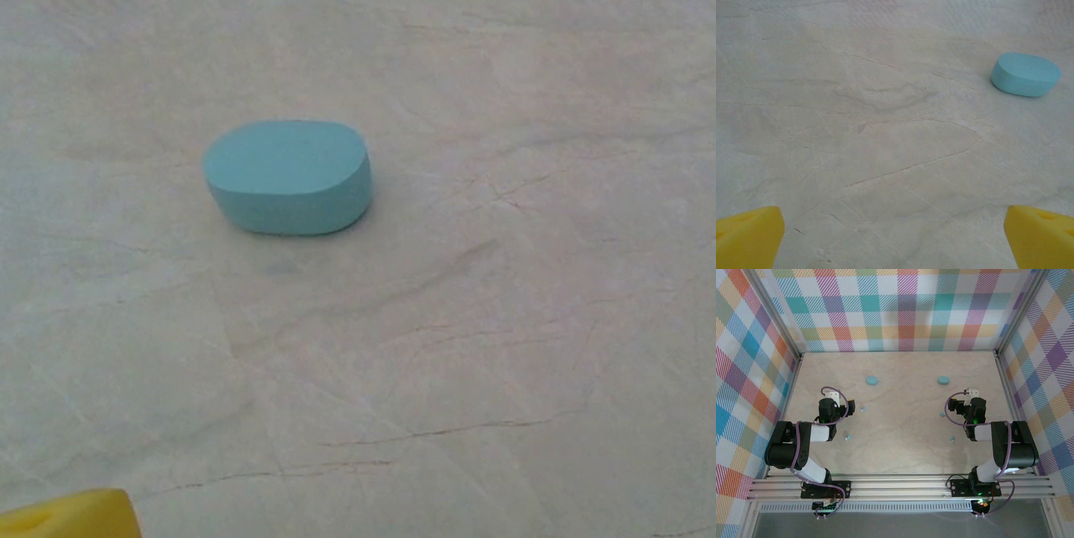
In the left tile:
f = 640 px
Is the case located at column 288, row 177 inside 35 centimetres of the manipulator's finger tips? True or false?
true
